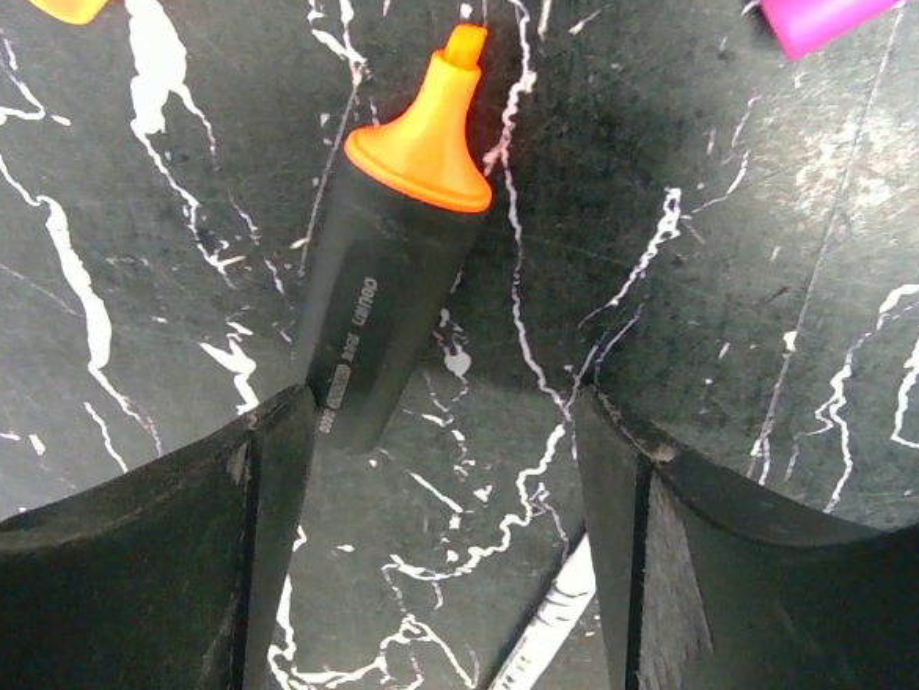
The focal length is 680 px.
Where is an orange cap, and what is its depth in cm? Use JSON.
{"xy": [409, 151], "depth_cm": 11.2}
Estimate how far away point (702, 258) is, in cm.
12.8
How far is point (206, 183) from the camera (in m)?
0.140
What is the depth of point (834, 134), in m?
0.111
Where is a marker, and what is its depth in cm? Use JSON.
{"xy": [409, 198], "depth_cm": 11.4}
